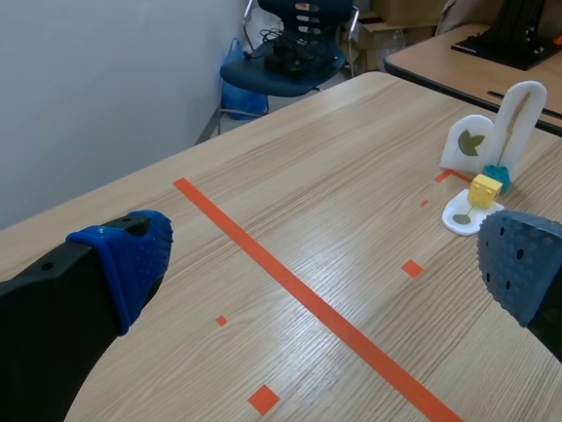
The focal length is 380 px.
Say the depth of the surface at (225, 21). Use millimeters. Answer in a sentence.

The image puts the surface at (225, 21) at a depth of 1966 millimetres.

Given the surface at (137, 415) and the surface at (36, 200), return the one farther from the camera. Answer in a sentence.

As for the surface at (137, 415) and the surface at (36, 200), the farther away is the surface at (36, 200).

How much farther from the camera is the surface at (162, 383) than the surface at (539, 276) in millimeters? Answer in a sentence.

Along the optical axis, the surface at (162, 383) is offset behind the surface at (539, 276) by 257 millimetres.

